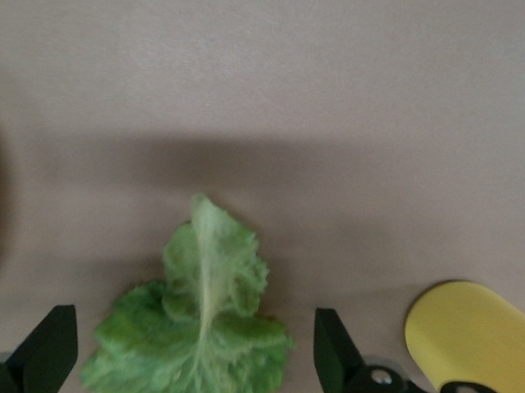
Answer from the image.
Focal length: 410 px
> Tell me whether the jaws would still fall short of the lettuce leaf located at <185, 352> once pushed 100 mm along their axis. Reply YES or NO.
NO.
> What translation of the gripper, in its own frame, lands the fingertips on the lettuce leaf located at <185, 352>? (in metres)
0.012 m to the left, 0.053 m down, 0.064 m forward.
